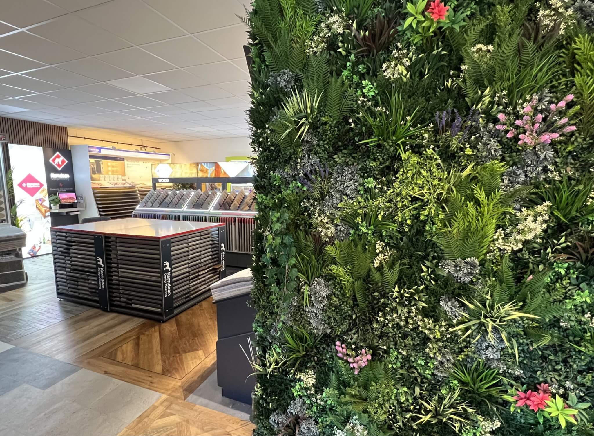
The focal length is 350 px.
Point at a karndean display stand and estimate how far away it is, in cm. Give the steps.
Location: (138, 264)
Endpoints: (54, 266), (224, 263)
Apparent size = sqrt((224 - 54)^2 + (266 - 263)^2) = 170 px
Physical size: about 204.6 cm
Depth = focal length * physical size / apparent size = 350 * 204.6 / 170 = 421.2 cm
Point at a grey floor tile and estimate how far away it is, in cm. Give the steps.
Location: (84, 387)
Endpoints: (45, 392), (125, 382)
Apparent size = sqrt((125 - 45)^2 + (392 - 382)^2) = 81 px
Physical size: about 65.5 cm
Depth = focal length * physical size / apparent size = 350 * 65.5 / 81 = 283.0 cm
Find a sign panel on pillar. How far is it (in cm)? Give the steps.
Location: (167, 277)
Endpoints: (165, 239), (168, 316)
Apparent size = sqrt((168 - 165)^2 + (316 - 239)^2) = 77 px
Physical size: about 87.5 cm
Depth = focal length * physical size / apparent size = 350 * 87.5 / 77 = 397.7 cm
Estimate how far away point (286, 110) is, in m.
1.60
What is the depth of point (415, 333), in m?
1.52
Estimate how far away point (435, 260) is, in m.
1.49
